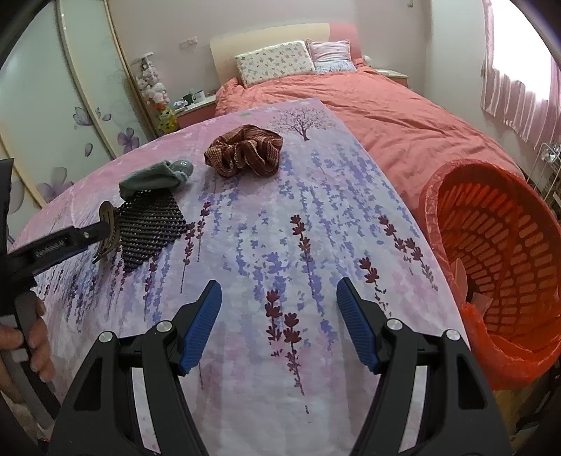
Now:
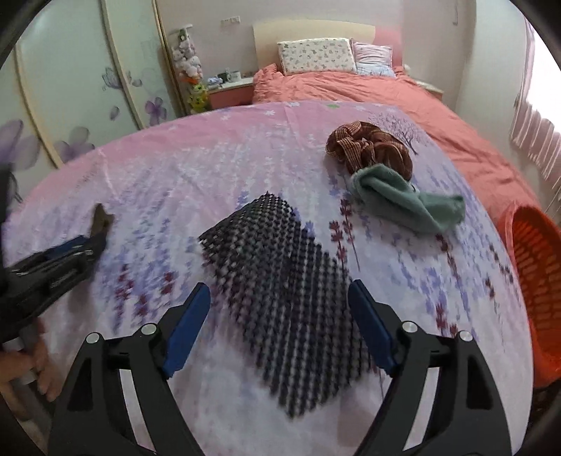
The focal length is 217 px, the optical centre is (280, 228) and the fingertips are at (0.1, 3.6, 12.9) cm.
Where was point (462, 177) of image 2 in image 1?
[363, 151]
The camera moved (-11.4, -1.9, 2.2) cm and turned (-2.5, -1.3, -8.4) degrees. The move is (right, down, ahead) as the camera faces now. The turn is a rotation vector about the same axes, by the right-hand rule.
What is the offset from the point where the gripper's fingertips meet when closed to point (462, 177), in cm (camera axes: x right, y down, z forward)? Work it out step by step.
Match in image 1: (363, 151)
Lens distortion: too large to triangulate
Depth ≈ 18.9 cm
Right of the camera ≈ 22.2 cm
Down from the camera ≈ -6.3 cm
Offset = (right, down, depth) - fingertips = (22.2, -6.3, 18.9) - (0.1, 3.6, 12.9) = (22.1, -9.9, 6.0) cm
Between the fingers? no
